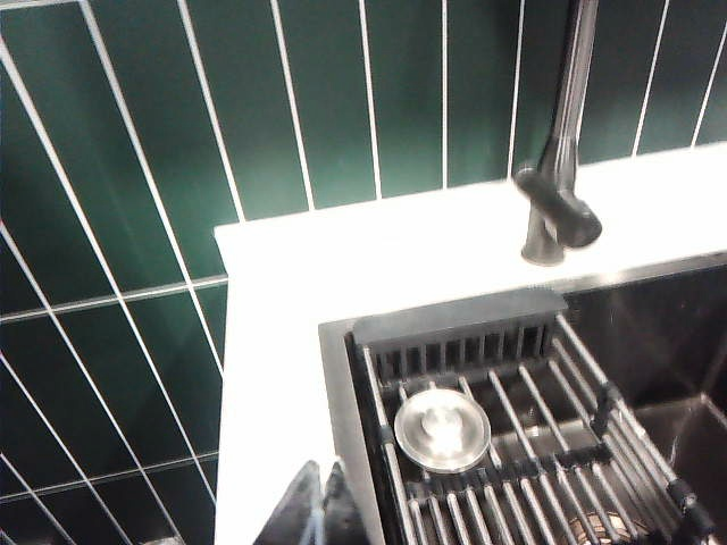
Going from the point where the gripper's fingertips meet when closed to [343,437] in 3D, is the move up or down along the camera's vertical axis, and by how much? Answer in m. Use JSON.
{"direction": "down", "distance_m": 0.090}

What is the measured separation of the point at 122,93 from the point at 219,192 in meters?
0.126

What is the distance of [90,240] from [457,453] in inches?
16.92

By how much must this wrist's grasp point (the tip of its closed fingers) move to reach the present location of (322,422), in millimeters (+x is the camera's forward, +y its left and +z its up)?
(326, 33, -84)

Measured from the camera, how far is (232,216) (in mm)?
564

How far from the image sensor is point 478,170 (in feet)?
1.934

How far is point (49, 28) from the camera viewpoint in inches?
17.12

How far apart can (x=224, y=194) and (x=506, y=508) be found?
0.404 m

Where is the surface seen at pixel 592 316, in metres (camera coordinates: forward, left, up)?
(0.542, -0.229, -0.044)

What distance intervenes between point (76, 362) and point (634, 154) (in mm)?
715

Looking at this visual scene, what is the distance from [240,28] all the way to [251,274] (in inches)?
10.15

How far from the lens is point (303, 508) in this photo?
0.083 m

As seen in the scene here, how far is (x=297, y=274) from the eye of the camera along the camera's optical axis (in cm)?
59.0

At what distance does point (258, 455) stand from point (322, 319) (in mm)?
160

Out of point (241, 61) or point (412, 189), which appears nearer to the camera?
point (241, 61)

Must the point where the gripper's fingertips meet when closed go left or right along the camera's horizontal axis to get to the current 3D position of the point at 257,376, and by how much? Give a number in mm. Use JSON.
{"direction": "left", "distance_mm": 96}

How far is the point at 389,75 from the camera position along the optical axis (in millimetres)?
510

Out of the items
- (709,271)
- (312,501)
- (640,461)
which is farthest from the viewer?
(709,271)

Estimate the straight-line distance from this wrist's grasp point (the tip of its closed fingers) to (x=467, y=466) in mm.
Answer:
381

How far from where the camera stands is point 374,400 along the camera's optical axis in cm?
43.9

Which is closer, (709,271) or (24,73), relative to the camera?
(24,73)

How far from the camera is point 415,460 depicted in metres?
0.447

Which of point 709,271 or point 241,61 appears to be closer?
point 241,61

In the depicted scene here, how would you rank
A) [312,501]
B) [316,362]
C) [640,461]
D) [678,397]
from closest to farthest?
[312,501] → [640,461] → [316,362] → [678,397]

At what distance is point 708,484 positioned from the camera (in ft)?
1.847

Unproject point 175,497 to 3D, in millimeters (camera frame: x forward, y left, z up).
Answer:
(803, 306, -348)

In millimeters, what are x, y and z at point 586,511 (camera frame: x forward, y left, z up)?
(429, -177, -197)
